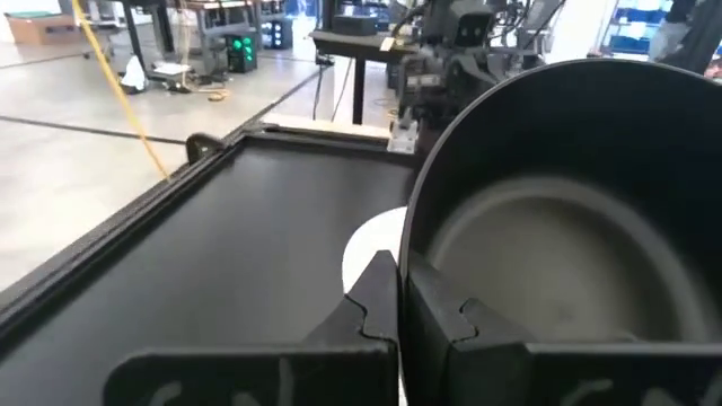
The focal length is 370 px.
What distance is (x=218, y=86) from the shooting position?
13.418 ft

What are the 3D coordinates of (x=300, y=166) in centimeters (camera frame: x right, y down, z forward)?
(-11.2, -7.1, 64.8)

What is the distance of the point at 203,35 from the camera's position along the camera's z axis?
13.639 ft

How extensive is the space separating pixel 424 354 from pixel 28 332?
0.417 m

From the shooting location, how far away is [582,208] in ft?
0.520

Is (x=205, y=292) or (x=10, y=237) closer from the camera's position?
(x=205, y=292)

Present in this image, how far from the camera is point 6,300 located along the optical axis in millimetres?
338

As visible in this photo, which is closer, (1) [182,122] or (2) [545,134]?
(2) [545,134]

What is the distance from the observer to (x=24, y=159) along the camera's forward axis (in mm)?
2381

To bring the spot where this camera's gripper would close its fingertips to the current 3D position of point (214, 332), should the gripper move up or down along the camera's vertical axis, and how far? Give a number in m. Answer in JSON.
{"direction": "down", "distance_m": 0.100}

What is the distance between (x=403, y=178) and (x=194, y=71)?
4.315m

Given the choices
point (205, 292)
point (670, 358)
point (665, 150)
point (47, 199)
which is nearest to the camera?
point (670, 358)

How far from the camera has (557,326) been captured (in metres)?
0.147

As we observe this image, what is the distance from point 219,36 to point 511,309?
5001mm

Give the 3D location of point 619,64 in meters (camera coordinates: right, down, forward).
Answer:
(0.091, -0.050, 0.128)

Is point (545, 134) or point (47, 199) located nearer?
point (545, 134)

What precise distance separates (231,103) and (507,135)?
3.880m

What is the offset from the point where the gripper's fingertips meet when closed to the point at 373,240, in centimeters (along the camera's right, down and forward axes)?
(-0.3, 0.7, 16.9)

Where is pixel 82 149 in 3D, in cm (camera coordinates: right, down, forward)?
(-199.6, -40.6, 256.4)

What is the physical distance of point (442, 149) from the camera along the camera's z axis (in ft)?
0.389

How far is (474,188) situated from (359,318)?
0.335ft

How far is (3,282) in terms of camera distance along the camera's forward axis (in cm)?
148.3

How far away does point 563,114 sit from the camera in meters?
0.140

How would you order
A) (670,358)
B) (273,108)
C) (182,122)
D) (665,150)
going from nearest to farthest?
(670,358), (665,150), (182,122), (273,108)

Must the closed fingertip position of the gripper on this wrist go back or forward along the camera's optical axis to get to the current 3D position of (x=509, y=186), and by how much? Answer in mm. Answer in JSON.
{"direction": "forward", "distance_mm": 47}

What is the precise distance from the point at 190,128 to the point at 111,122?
64.5cm

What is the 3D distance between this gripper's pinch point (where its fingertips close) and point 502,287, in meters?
0.061
